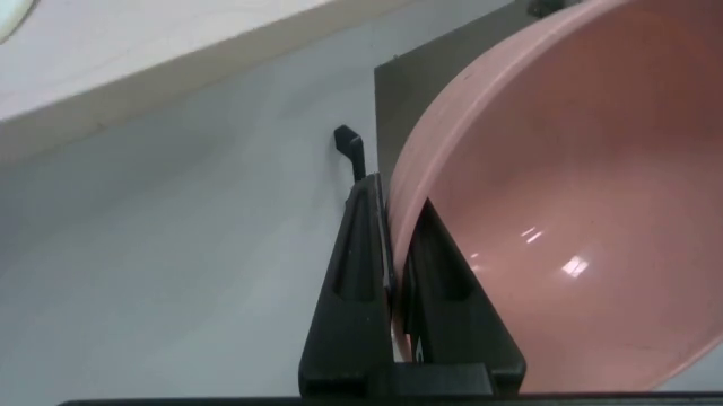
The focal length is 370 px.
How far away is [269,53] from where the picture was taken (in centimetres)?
19.3

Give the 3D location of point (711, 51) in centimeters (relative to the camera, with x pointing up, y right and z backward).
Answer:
(4.8, 10.7, -11.1)

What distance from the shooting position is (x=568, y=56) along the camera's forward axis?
4.61 inches

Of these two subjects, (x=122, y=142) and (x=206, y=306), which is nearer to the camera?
(x=122, y=142)

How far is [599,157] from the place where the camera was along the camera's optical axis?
0.15 meters

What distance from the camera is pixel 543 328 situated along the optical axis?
15.2 centimetres

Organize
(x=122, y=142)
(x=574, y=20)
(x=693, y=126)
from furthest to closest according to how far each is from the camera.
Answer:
(x=122, y=142), (x=693, y=126), (x=574, y=20)

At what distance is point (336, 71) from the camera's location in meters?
0.25

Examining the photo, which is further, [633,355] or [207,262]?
[207,262]

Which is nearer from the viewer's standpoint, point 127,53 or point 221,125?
point 127,53

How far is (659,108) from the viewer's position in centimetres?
13.1

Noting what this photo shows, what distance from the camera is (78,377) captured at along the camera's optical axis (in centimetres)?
25.3

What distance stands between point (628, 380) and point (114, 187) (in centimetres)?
25.3

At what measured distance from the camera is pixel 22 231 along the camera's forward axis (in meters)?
0.18

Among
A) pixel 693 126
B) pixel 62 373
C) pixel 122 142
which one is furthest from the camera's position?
pixel 62 373

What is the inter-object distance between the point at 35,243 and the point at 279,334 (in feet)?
0.88

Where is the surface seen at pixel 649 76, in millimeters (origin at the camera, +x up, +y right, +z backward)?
(45, 98, -123)

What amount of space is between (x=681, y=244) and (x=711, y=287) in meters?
0.02

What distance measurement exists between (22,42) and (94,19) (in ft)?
0.11

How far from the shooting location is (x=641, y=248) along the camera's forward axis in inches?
5.99

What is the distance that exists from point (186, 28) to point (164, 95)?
0.03m

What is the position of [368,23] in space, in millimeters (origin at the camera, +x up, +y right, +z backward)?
(122, 6, -241)

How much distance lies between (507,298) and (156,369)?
0.29m
